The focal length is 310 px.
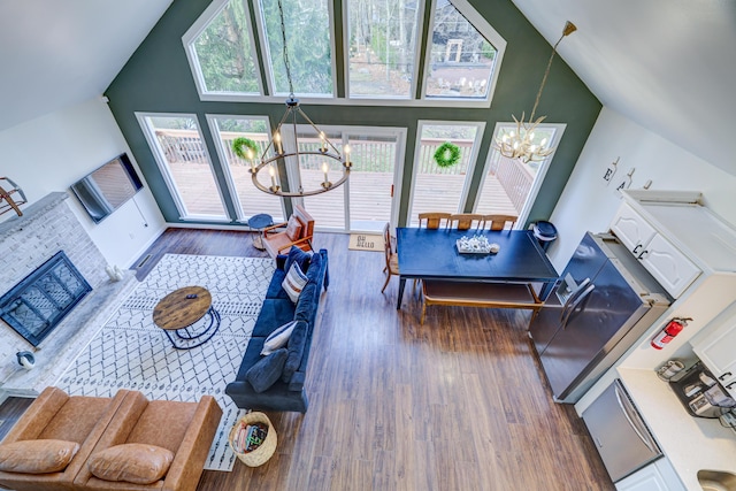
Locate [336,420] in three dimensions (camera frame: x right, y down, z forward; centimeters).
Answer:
(-36, 199, 355)

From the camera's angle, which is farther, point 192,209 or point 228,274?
point 192,209

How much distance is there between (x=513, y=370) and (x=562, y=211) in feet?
9.57

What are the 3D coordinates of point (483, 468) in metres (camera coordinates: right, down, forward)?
(1.19, 2.30, 3.22)

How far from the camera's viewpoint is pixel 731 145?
7.89 ft

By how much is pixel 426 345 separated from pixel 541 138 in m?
3.77

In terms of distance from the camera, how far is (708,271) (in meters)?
2.23

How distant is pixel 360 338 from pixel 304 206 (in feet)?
9.94

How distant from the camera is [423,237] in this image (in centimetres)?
479

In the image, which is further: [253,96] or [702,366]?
[253,96]

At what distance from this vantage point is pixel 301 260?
439 centimetres

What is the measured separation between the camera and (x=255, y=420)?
129 inches

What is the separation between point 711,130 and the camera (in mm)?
2500

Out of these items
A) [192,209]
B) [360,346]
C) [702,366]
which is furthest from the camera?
[192,209]

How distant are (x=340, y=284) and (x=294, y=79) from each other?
3.25 meters

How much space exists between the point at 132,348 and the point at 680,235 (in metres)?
6.13

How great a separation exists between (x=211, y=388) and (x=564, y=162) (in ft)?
20.0

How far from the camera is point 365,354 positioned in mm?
4207

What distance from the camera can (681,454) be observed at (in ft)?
8.13

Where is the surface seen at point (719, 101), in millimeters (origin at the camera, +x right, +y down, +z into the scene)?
(2348, -961, 2082)

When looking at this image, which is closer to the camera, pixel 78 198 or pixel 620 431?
pixel 620 431

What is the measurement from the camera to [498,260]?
439 centimetres

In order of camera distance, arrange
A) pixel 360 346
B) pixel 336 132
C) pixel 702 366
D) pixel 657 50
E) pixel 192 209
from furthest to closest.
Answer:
pixel 192 209, pixel 336 132, pixel 360 346, pixel 702 366, pixel 657 50
